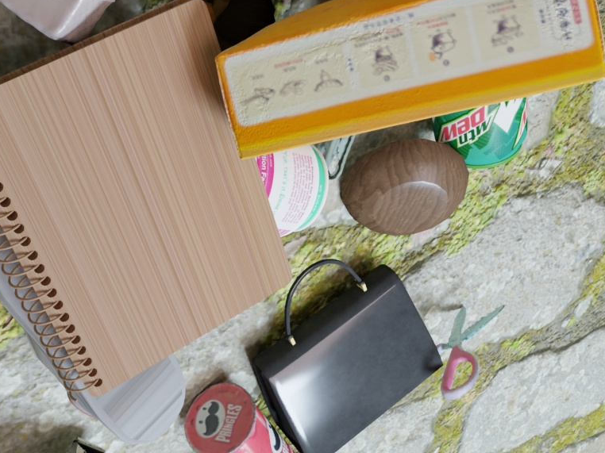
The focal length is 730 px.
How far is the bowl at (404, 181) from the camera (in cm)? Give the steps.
Edges: (340, 185), (467, 185)
True span ~ 11.6 cm
Apparent span = 467 - 340 = 127 px
Depth = focal length * true span / apparent span = 730 * 11.6 / 127 = 66.7 cm
